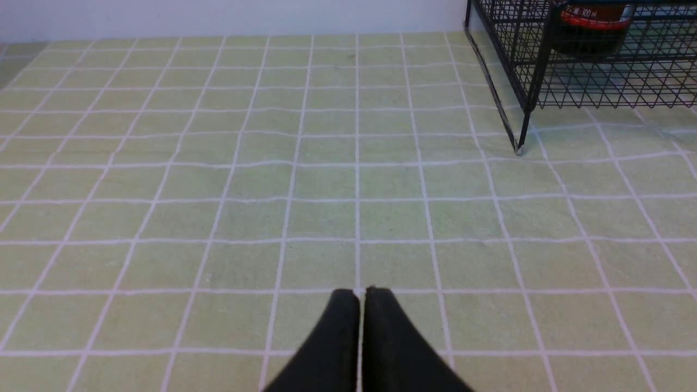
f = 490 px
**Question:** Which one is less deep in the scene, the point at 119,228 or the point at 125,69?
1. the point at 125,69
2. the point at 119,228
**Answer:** 2

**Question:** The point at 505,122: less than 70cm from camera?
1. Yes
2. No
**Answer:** 1

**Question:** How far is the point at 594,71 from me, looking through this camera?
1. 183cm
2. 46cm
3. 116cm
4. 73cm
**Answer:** 2

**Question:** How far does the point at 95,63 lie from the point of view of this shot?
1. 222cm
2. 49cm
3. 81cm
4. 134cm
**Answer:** 2

